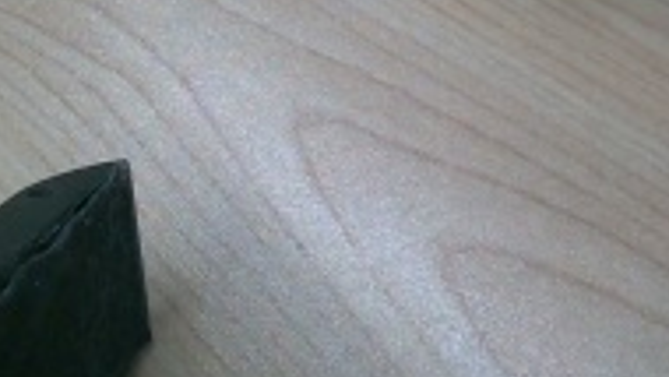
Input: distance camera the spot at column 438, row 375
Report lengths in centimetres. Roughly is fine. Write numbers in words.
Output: nine centimetres
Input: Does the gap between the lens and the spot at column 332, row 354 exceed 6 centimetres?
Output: yep
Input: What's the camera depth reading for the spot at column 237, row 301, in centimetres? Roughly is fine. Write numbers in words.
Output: ten centimetres
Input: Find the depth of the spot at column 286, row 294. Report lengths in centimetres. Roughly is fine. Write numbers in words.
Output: ten centimetres
